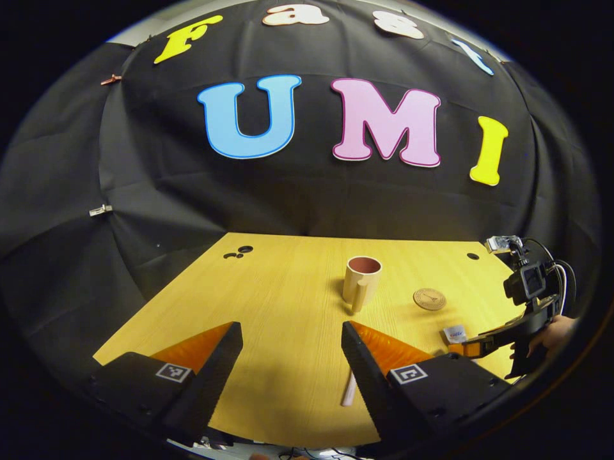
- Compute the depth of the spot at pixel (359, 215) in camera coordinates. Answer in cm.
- About 68.6 cm
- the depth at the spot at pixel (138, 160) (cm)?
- About 52.6 cm
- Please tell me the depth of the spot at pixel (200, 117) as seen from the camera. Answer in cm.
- About 50.0 cm
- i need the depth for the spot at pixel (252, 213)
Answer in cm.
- About 71.0 cm
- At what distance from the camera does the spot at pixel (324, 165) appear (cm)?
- About 60.4 cm
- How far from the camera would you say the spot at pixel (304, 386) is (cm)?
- About 22.8 cm
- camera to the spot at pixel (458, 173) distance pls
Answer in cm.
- About 54.9 cm
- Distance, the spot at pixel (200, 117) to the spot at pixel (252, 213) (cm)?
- About 43.1 cm
